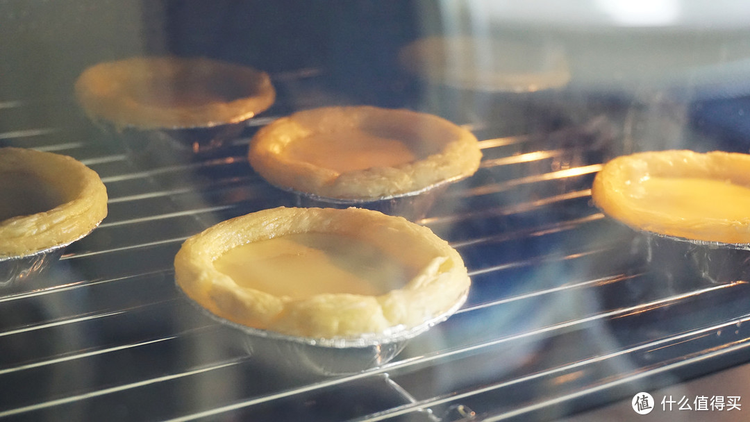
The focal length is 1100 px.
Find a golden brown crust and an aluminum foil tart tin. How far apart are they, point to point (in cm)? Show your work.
Golden brown crust: pixel (326, 307), depth ≈ 26.6 cm
Aluminum foil tart tin: pixel (326, 349), depth ≈ 27.0 cm
Offset in the image plane ≈ 1.1 cm
Depth offset = 27.0 - 26.6 = 0.4 cm
Distance = √(offset in the image plane² + depth offset²) = √(1.1² + 0.4²) = 1.2 cm
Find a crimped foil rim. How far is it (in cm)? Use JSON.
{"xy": [338, 339], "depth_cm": 26.5}
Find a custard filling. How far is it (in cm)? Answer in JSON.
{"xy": [314, 266], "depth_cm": 29.7}
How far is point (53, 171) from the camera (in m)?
0.326
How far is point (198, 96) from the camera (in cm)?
37.4
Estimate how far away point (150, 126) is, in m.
0.352
